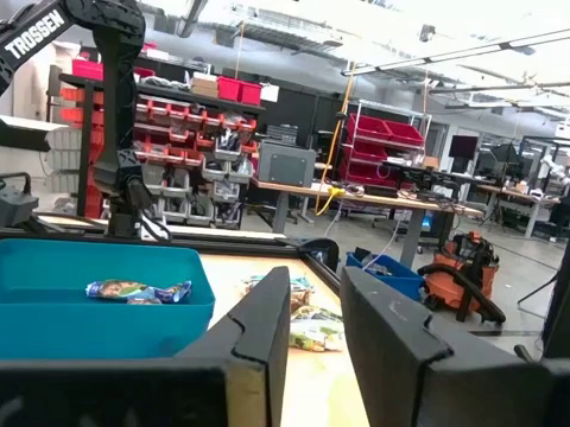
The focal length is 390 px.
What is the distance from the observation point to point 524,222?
562.0 centimetres

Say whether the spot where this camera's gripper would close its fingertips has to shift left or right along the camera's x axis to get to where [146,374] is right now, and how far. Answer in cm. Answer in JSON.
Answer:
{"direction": "left", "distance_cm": 2.1}

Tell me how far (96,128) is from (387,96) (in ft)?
13.997

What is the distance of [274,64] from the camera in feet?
16.872

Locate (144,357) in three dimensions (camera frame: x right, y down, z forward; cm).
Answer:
(-14.8, 15.2, 39.9)

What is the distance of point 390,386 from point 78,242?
1.718 ft

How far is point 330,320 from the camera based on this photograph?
0.524m

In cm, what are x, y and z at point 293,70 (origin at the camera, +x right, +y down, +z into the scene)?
(11.6, -192.9, 520.2)

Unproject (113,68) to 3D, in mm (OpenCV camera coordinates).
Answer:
(-279, -236, 618)

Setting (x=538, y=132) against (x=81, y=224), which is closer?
(x=81, y=224)

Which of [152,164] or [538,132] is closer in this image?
[152,164]

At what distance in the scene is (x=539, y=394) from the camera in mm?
37

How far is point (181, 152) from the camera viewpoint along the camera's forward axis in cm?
228.8

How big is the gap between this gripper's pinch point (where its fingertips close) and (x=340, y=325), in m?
0.438

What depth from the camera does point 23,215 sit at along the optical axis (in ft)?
1.658

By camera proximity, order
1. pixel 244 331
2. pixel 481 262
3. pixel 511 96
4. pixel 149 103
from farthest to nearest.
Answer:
pixel 511 96, pixel 481 262, pixel 149 103, pixel 244 331

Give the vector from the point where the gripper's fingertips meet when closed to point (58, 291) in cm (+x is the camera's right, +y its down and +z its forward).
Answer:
(-31.0, 8.4, 39.3)

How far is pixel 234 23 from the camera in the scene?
4.814m

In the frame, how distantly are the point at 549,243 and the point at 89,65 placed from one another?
5.915 m

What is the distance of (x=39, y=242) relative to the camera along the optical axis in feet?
1.611

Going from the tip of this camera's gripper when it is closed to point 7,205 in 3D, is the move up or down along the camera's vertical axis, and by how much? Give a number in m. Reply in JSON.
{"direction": "up", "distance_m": 0.029}

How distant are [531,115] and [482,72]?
1050mm

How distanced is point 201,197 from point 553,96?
5242 millimetres

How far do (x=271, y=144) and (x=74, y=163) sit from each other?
1.297 meters

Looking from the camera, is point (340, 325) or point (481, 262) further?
point (481, 262)

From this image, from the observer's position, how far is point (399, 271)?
3028mm

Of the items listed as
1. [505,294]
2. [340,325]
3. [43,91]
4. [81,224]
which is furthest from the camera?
[43,91]
